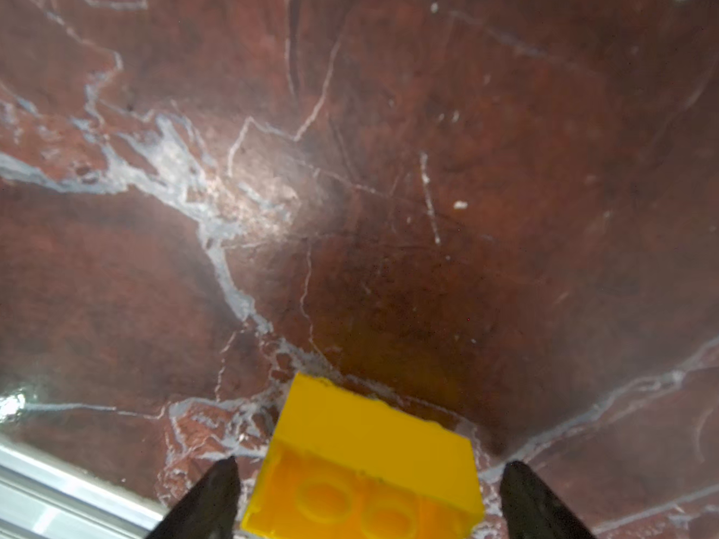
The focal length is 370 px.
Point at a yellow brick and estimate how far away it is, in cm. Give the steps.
Position in the image: (365, 481)
Edges: (268, 449), (474, 527)
Size in pixels = √((474 - 268)² + (527 - 449)²) = 220 px
Actual size ≈ 4.8 cm
Distance = focal length · actual size / size in pixels = 370 · 4.8 / 220 = 8.1 cm
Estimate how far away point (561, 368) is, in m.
0.090
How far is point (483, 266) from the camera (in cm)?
8.2
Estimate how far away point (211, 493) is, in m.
0.080
